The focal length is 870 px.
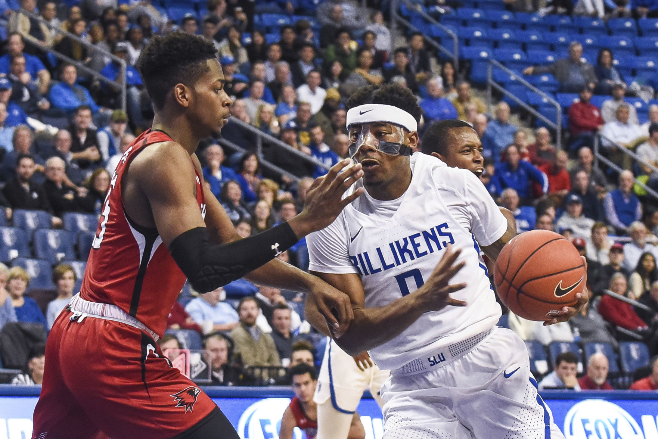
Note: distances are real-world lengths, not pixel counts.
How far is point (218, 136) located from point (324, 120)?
864 cm

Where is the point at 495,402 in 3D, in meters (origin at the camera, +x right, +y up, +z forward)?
(0.72, -0.79, 3.79)

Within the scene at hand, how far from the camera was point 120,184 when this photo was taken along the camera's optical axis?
3285 millimetres

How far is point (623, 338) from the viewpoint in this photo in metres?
10.4

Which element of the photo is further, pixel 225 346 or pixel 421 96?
pixel 421 96

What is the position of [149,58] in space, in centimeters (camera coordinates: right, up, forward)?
(-70, 63, 342)

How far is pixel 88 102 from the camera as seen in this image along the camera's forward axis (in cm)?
1090

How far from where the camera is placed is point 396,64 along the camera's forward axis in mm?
13805

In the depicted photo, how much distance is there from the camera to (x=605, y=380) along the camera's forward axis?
868 cm

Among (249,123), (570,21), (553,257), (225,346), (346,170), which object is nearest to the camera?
(346,170)

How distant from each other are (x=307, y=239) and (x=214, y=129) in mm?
715

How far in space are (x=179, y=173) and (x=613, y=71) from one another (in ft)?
45.4

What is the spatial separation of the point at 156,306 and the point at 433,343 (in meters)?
1.22

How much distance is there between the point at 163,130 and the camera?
11.2 feet

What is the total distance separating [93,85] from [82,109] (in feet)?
4.67

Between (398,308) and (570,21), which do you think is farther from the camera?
(570,21)

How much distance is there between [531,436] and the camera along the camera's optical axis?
3.79 meters

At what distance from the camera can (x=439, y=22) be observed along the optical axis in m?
16.0

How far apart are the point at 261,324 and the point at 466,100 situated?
654cm

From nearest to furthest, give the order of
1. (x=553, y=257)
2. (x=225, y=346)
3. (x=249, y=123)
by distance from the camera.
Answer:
(x=553, y=257) → (x=225, y=346) → (x=249, y=123)

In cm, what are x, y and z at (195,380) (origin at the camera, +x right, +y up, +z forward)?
(-105, -127, 686)

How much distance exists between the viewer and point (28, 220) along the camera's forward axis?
9031 millimetres
